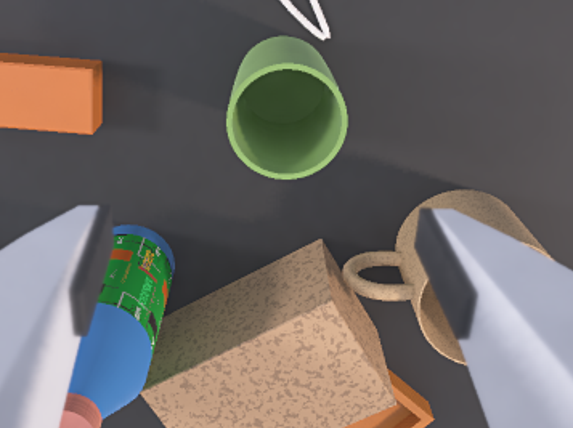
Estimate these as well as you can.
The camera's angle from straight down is 24 deg.
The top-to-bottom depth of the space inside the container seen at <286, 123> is 9.1 centimetres.
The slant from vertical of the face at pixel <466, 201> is 0 deg.
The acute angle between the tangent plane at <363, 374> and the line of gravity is 89 deg.
